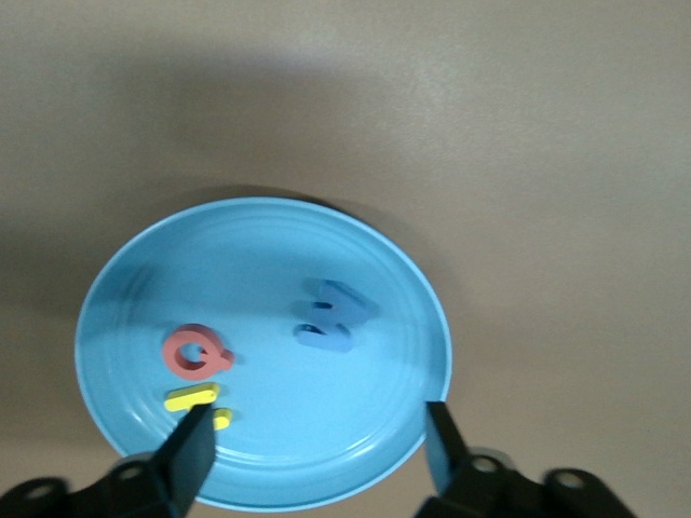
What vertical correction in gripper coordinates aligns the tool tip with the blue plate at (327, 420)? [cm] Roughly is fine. 5 cm down.
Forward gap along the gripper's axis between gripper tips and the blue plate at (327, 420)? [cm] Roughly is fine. 9 cm.
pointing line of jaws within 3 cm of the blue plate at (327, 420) No.
